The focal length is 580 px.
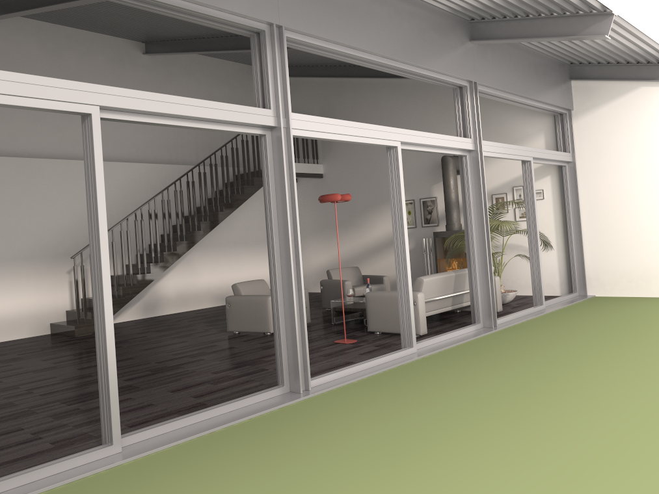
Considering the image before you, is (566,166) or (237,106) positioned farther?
(566,166)

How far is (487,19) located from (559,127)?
10.9 ft

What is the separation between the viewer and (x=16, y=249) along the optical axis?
950 cm

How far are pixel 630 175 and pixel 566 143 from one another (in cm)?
110

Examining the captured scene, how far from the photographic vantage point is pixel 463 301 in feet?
25.9

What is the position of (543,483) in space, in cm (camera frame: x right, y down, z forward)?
(104, 115, 285)

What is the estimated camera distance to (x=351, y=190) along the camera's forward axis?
1286 cm

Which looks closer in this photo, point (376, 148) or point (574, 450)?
point (574, 450)

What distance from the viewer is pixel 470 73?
700 cm

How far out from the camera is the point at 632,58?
848 cm

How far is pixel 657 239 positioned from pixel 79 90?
8.37m

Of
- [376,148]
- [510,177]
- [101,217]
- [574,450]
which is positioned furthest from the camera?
[376,148]

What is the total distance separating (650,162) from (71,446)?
337 inches

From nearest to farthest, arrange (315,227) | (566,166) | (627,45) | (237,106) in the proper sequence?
1. (237,106)
2. (627,45)
3. (566,166)
4. (315,227)

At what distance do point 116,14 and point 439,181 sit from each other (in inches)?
256

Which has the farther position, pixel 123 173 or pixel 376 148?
pixel 376 148

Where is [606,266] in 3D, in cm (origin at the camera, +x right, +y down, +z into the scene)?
(444, 31, 927)

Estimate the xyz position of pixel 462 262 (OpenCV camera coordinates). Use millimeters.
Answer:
(2456, 293, 10695)

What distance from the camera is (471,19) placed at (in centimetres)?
701

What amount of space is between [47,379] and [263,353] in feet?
7.51

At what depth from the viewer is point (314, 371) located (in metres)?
5.59

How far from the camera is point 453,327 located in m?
7.49

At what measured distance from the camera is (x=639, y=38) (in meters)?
6.97
